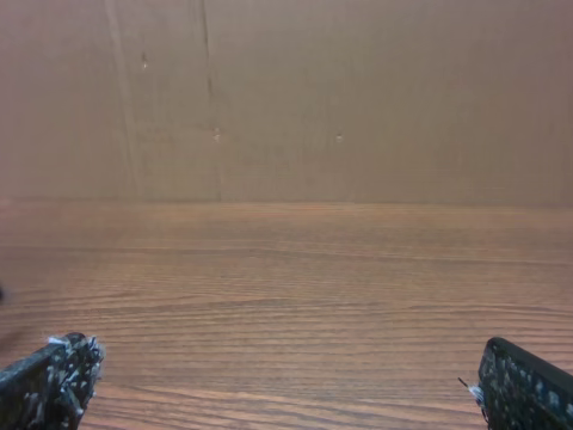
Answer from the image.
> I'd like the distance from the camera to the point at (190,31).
about 0.549 m
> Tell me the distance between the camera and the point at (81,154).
about 0.647 m
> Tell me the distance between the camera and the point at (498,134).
about 0.562 m
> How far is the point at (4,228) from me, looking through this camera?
about 0.585 m
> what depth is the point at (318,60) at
about 0.546 m
